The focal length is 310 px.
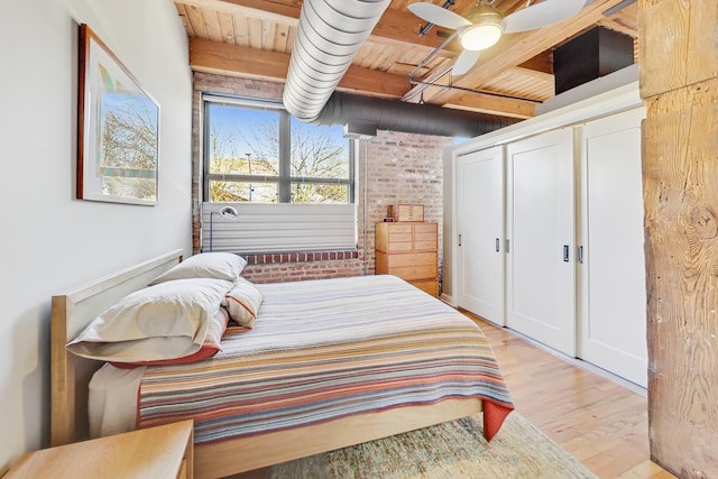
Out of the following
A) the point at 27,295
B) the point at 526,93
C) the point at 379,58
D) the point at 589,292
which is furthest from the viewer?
the point at 526,93

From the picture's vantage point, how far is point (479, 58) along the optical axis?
2945mm

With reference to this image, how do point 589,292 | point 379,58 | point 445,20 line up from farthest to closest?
point 379,58 > point 589,292 > point 445,20

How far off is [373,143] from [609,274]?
3112 mm

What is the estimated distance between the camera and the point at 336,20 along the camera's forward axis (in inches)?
66.1

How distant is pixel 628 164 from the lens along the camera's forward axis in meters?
2.24

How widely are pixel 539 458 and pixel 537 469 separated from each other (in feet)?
0.28

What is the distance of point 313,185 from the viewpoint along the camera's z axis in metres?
4.18

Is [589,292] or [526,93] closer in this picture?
[589,292]

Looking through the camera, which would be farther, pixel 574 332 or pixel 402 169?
pixel 402 169

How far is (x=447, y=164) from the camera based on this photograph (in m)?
4.21

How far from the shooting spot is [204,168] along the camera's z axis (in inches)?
148

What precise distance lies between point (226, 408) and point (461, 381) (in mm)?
1134

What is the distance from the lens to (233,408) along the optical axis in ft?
4.08

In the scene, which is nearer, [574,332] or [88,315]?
[88,315]

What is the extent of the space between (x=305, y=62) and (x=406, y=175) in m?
2.60

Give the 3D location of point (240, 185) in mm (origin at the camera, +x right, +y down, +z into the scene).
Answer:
(-1501, -683, 3887)

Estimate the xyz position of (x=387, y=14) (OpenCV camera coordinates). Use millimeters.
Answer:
(241, -1897, 2578)

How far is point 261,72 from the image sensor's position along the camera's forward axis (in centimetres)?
337

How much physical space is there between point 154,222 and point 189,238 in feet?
4.30

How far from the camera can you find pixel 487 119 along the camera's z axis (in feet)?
13.2

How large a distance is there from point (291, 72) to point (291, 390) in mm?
2478

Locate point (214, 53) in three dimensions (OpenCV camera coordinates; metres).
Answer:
(-1.53, -1.97, 3.25)
